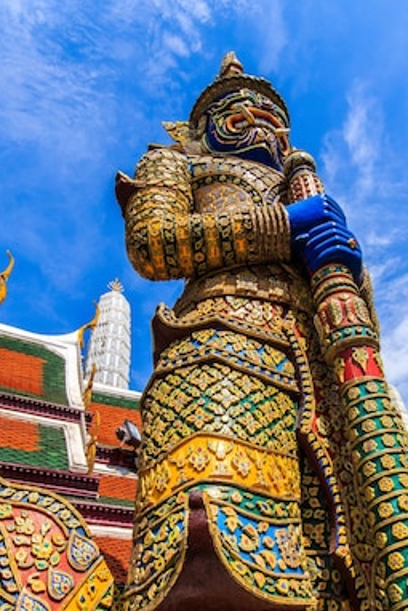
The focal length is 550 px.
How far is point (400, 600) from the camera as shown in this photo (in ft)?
5.81

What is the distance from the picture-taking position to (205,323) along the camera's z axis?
2596mm

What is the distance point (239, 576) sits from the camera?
5.21 ft

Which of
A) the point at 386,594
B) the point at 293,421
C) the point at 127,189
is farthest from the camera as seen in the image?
the point at 127,189

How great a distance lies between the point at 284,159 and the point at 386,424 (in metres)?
2.37

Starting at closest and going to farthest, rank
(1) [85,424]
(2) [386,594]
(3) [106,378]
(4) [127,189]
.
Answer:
(2) [386,594] < (4) [127,189] < (1) [85,424] < (3) [106,378]

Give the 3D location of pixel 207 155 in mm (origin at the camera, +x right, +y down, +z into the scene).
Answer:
(26, -998, 3792)

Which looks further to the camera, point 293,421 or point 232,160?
point 232,160

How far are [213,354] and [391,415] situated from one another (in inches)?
31.5

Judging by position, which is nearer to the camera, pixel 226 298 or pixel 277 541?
pixel 277 541

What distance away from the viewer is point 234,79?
412cm

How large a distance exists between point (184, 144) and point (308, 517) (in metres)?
2.76

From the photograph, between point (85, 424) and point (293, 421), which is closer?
point (293, 421)

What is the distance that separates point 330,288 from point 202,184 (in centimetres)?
126

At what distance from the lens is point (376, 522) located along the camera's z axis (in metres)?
1.96

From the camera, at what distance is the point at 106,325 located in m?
34.7

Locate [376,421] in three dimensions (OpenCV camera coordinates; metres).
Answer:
(0.71, 0.48, 2.19)

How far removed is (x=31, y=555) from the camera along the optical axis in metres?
2.00

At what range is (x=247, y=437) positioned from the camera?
2.15m

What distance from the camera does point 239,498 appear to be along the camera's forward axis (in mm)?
1910

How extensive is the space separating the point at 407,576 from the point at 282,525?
0.46m

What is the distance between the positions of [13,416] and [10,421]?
0.19 metres

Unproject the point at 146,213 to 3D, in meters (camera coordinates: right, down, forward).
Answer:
(-0.31, -0.49, 3.03)
